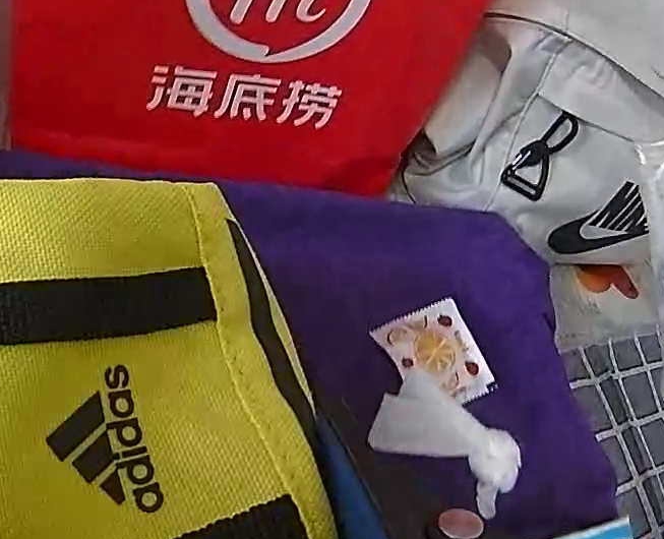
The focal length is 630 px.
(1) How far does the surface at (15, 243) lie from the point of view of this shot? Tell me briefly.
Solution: Maybe 9.6 centimetres.
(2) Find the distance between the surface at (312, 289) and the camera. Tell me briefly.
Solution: 35.4 centimetres or so.
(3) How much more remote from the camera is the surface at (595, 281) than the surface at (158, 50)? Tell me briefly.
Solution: Around 23.9 centimetres deeper.
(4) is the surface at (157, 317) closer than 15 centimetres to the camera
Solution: Yes
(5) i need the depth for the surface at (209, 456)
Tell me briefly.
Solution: Depth: 9.6 centimetres.
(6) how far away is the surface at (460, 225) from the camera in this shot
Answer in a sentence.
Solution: That's 40.3 centimetres.
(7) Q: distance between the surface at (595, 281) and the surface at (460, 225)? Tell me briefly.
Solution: About 17.6 centimetres, straight-line.
